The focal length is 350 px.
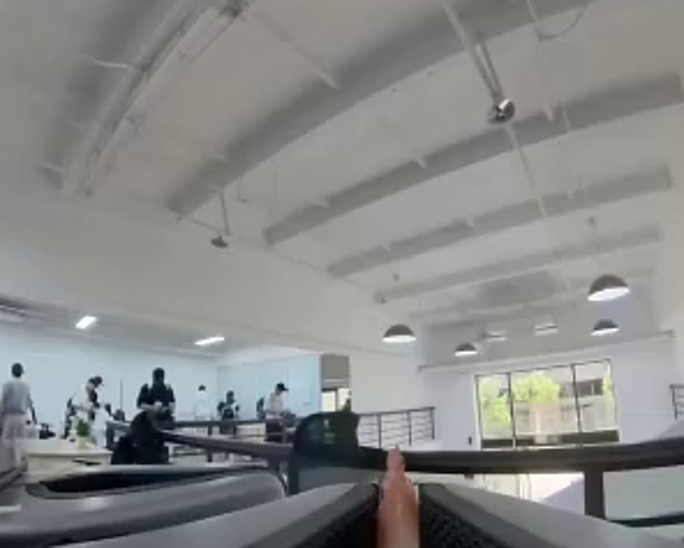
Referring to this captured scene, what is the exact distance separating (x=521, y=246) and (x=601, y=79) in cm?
303.0

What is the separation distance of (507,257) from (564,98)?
126.82 inches

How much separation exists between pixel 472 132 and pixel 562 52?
1184 mm

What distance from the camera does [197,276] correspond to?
15.014ft

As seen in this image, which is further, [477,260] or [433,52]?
[477,260]

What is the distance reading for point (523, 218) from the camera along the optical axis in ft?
14.150

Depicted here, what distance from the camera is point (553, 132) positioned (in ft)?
9.649

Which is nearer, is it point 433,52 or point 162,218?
point 433,52

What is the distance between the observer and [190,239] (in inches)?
180.81

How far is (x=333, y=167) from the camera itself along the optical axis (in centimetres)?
383.7

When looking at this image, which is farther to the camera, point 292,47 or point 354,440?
point 292,47

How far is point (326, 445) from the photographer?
3.701ft

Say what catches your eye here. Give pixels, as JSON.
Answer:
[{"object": "shrimp", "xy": [393, 542]}]

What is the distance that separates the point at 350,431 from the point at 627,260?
5.967 m

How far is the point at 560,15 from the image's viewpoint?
70.64 inches

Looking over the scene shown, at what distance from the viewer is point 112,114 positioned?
2502mm

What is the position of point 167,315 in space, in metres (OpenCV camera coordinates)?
(-2.166, 0.480, 4.197)

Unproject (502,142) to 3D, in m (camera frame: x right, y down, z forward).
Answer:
(1.584, -1.374, 3.235)
